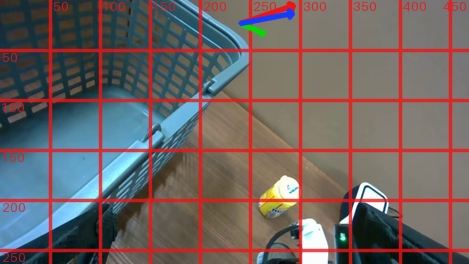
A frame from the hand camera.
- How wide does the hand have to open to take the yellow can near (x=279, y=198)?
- The true width of the yellow can near (x=279, y=198) is 5.3 centimetres.
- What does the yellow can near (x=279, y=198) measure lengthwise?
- The estimated length of the yellow can near (x=279, y=198) is 10.7 centimetres.
